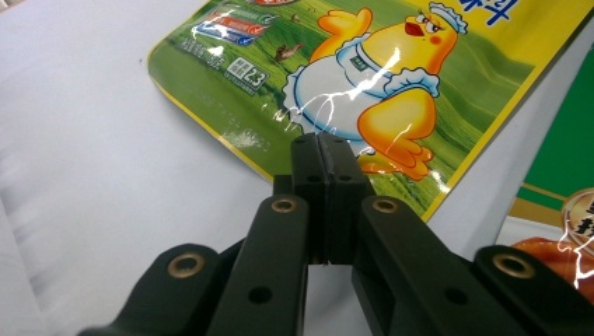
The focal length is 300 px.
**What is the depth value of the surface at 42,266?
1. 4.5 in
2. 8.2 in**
1. 4.5 in

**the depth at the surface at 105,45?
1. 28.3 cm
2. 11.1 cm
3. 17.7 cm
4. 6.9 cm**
3. 17.7 cm

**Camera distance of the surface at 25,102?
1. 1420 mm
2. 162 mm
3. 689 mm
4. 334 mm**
2. 162 mm

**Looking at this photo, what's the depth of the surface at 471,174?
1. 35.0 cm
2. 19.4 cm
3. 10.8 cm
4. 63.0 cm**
3. 10.8 cm

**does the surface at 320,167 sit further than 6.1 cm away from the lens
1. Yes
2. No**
1. Yes

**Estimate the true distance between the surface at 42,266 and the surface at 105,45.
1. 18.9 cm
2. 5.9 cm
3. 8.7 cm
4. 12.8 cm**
4. 12.8 cm

